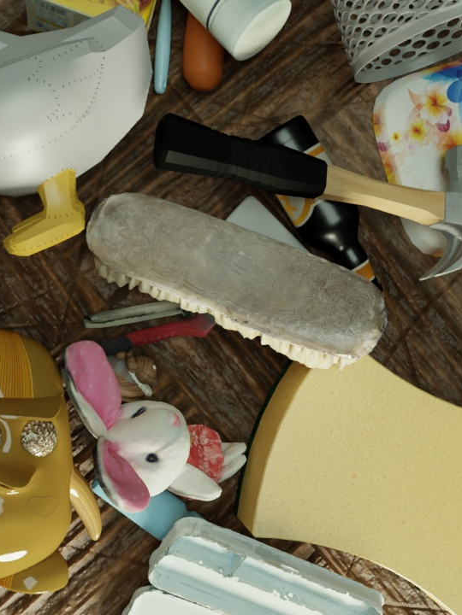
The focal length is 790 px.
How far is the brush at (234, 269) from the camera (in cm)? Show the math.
Opposite edges: (90, 214), (380, 337)
Actual size parallel to the image plane ≈ 27.3 cm
Size in the image = √((380 - 90)² + (337 - 214)²) = 315 px
Depth = focal length · actual size / size in the image = 790 · 27.3 / 315 = 68.5 cm
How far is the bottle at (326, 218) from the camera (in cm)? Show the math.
Opposite edges: (284, 123), (379, 287)
Actual size parallel to the image plane ≈ 17.8 cm
Size in the image = √((379 - 284)² + (287 - 123)²) = 190 px
Depth = focal length · actual size / size in the image = 790 · 17.8 / 190 = 74.0 cm
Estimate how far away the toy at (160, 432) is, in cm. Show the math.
Opposite edges: (66, 346), (241, 467)
Actual size parallel to the image plane ≈ 18.0 cm
Size in the image = √((241 - 66)² + (467 - 346)²) = 213 px
Depth = focal length · actual size / size in the image = 790 · 18.0 / 213 = 66.8 cm
